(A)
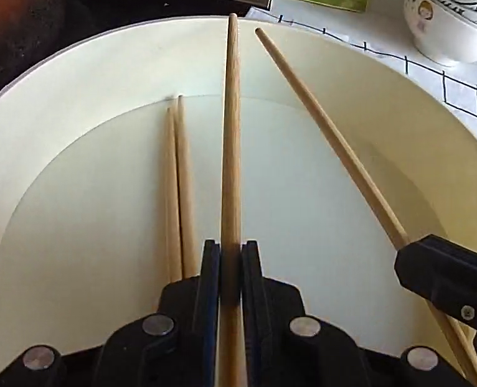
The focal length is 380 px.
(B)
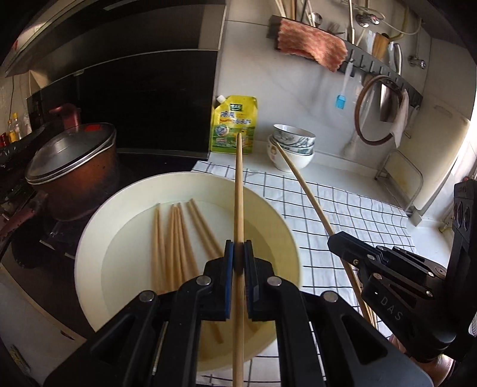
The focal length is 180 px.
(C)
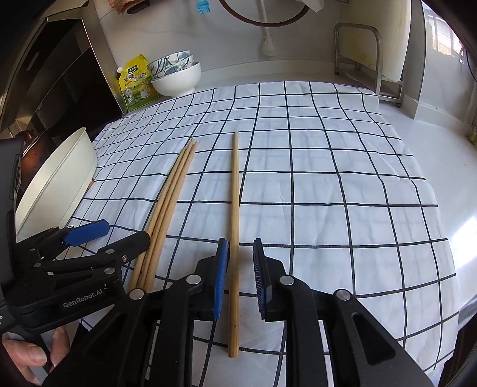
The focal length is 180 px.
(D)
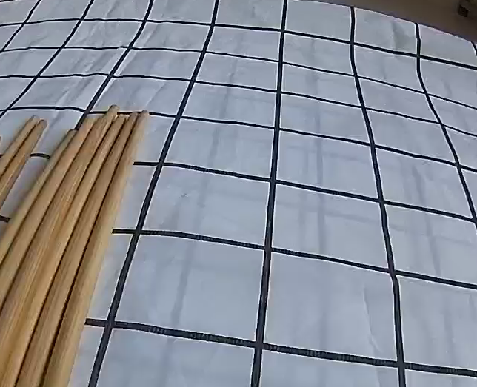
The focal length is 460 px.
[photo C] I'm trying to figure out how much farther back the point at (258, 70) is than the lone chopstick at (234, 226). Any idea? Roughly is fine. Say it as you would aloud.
Eleven inches
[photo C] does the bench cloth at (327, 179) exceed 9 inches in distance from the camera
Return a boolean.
False
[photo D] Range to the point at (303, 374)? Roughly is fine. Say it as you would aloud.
Five inches
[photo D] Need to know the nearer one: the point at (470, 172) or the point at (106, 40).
The point at (470, 172)
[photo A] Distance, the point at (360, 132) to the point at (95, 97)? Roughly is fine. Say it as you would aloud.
Seven inches
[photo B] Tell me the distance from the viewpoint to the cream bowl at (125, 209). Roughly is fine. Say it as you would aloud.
Ten inches
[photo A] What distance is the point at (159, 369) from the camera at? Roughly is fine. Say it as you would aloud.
Three inches
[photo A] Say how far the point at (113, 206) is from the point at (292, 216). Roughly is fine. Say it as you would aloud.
Four inches
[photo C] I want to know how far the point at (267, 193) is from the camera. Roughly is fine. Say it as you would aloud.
Six inches
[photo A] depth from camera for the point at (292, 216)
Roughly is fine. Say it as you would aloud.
Eight inches
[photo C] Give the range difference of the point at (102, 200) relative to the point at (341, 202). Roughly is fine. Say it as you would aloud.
Three inches
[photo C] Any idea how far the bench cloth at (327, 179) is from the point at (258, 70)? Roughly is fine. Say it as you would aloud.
Seventeen inches
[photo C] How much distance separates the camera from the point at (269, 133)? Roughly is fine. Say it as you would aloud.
Nine inches
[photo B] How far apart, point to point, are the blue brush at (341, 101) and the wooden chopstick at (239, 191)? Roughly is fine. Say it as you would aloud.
Eighteen inches
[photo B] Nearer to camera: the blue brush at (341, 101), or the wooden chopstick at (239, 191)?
The wooden chopstick
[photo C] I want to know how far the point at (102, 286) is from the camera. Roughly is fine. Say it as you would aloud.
Three inches
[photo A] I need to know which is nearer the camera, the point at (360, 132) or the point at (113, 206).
The point at (113, 206)
